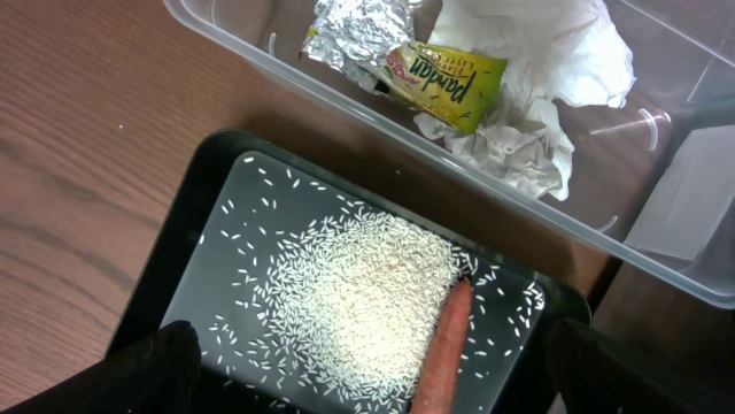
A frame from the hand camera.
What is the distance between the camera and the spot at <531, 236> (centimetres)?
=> Looks like 27.1 cm.
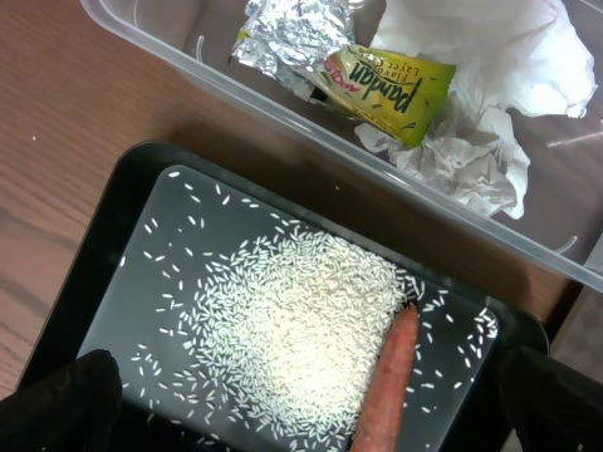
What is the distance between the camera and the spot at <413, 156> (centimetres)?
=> Looks like 22.4 cm.
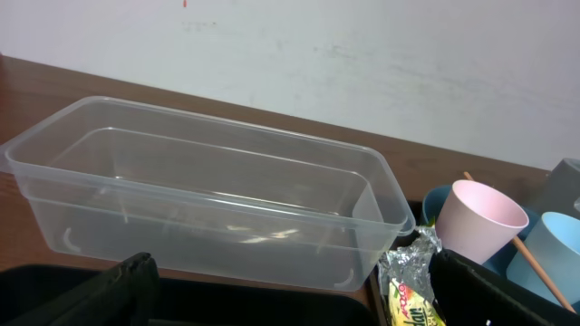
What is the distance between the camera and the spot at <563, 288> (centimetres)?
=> Looks like 28.1 cm.
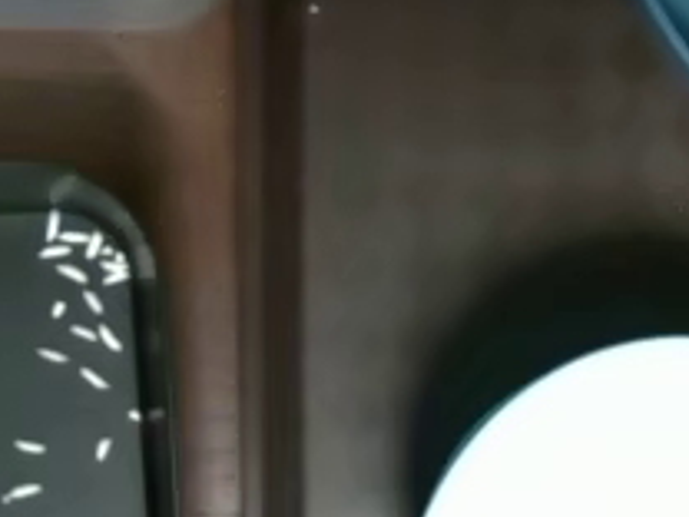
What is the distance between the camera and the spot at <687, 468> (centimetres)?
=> Looks like 26.6 cm.
